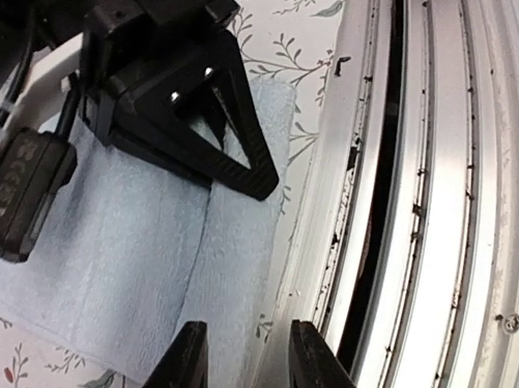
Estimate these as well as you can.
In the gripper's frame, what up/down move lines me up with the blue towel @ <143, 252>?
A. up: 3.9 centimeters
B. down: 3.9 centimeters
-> B
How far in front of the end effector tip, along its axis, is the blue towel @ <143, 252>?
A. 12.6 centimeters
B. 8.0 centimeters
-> B
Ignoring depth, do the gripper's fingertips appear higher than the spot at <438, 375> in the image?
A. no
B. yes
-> B
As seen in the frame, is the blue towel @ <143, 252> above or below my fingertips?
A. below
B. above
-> B
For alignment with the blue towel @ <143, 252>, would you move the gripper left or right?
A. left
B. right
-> A
